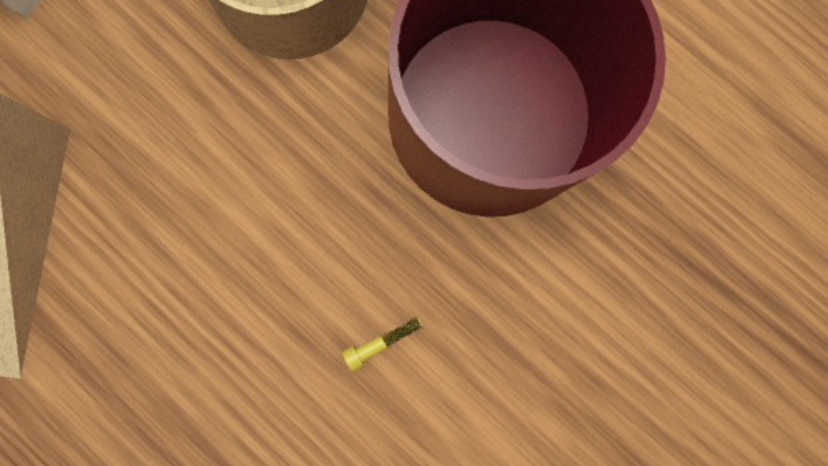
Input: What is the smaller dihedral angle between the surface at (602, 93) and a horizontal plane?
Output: ~90°.
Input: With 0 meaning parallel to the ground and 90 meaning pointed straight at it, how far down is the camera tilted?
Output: ~85°.
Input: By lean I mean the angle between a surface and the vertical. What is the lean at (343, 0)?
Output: ~0°.
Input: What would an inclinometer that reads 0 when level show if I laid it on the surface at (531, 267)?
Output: ~0°.
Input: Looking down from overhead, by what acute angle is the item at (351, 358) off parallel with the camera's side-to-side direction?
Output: ~29°.
